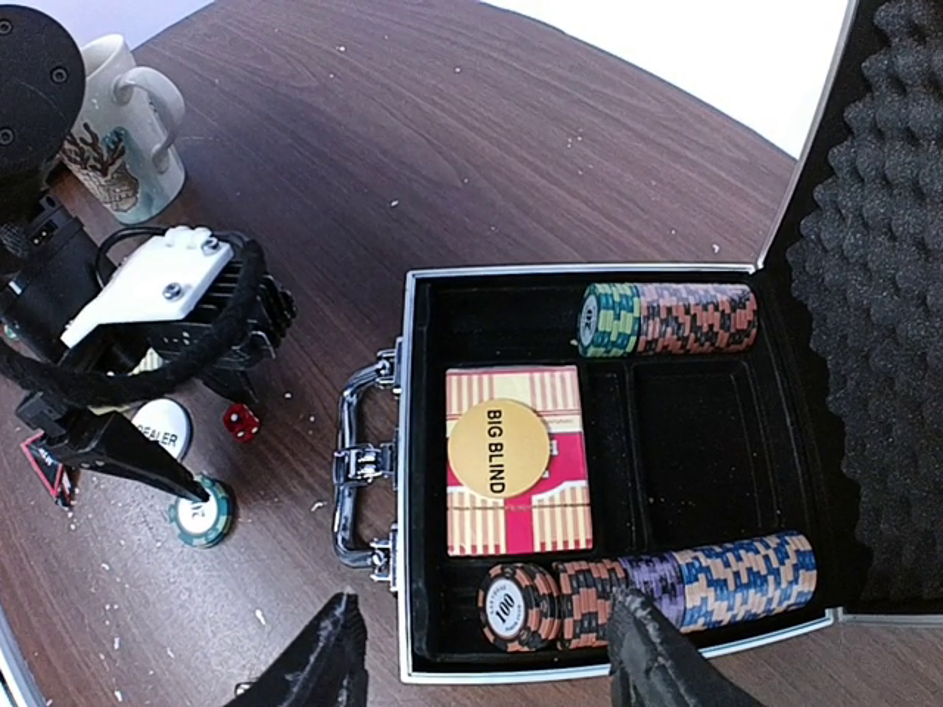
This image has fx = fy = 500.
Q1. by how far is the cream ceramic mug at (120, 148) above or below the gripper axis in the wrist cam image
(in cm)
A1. Around 11.0 cm up, I think.

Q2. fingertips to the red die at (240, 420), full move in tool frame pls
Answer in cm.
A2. You'd move 13.7 cm to the left, 5.4 cm down and 16.0 cm forward.

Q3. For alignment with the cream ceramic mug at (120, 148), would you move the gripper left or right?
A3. Left, I think.

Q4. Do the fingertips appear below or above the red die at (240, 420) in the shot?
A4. In the shot, the fingertips are below the red die at (240, 420).

